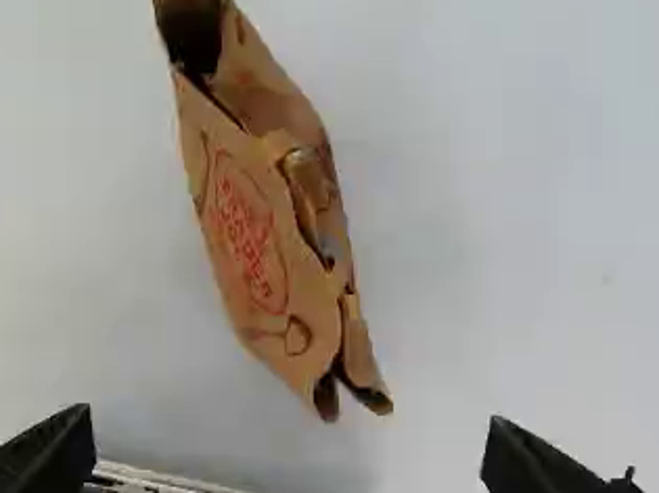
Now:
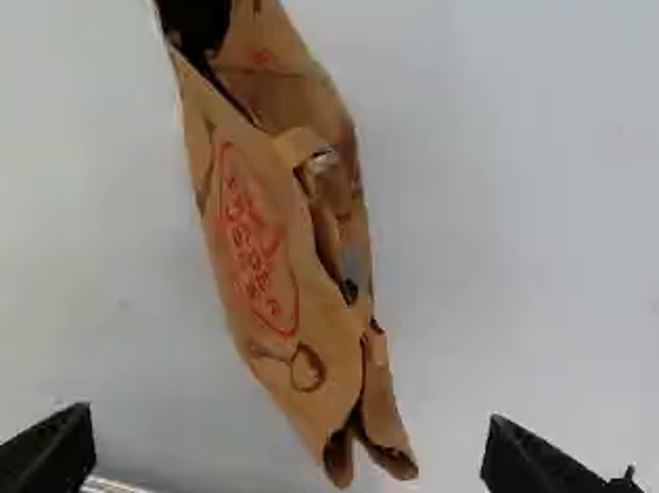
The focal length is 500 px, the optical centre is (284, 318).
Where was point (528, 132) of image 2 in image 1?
[480, 133]
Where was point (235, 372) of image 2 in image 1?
[235, 361]
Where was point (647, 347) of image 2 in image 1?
[603, 317]
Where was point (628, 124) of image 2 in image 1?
[567, 121]
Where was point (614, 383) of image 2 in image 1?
[576, 351]
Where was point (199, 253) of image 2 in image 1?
[198, 254]
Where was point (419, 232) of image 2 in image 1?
[392, 225]
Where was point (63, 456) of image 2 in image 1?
on the gripper
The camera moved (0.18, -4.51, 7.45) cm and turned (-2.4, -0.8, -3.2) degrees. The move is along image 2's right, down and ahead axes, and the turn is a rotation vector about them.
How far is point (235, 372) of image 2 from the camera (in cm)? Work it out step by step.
In image 1: (235, 361)
Lens distortion: small
Without the rotation = (235, 361) rotated by (2.4, 0.8, 3.2) degrees = (240, 337)
Parallax in y = 337 - 372 = -35 px
Pixels from centre = 337 - 318 = 19 px
Depth = (focal length × move down - pixels from centre × move ahead) / parallax = (500 × (-4.51) - 19 × 7.45) / (-35) = (-2255 - 141.55) / (-35) = -2396.55 / (-35) = 68.5 cm
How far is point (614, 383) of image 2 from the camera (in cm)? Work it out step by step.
In image 1: (576, 351)
Lens distortion: small
Without the rotation = (576, 351) rotated by (2.4, 0.8, 3.2) degrees = (583, 347)
Parallax in y = 347 - 383 = -36 px
Pixels from centre = 347 - 318 = 29 px
Depth = (focal length × move down - pixels from centre × move ahead) / parallax = (500 × (-4.51) - 29 × 7.45) / (-36) = (-2255 - 216.05) / (-36) = -2471.05 / (-36) = 68.6 cm
